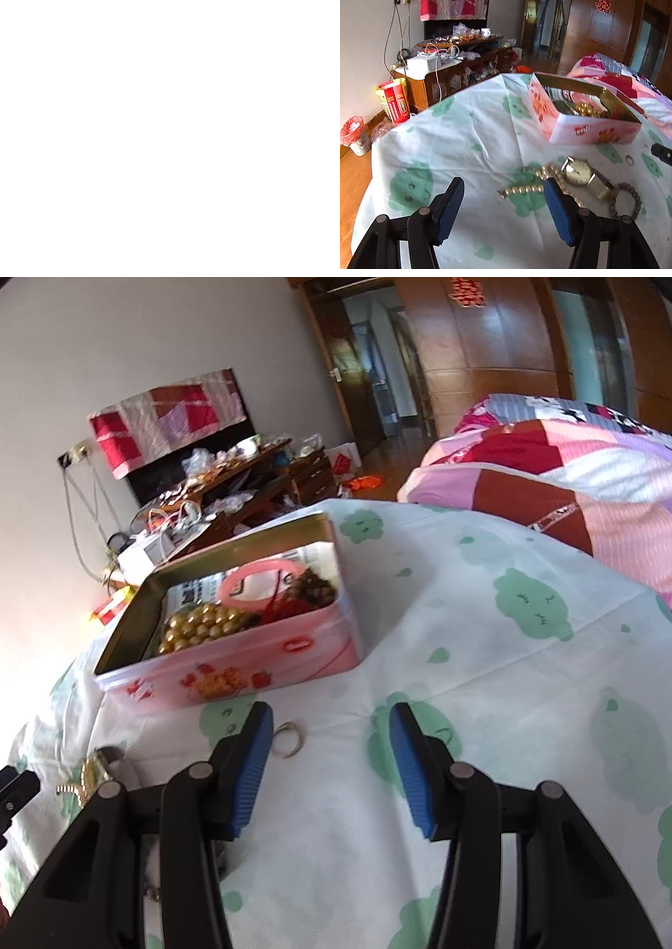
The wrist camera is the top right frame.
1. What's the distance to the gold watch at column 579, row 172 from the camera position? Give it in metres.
0.155 m
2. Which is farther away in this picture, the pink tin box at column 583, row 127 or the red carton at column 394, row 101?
the red carton
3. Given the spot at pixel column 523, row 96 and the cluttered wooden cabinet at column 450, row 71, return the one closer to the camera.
the spot at pixel column 523, row 96
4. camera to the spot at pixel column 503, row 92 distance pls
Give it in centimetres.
28.5 cm
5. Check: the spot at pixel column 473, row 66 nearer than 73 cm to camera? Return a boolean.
false
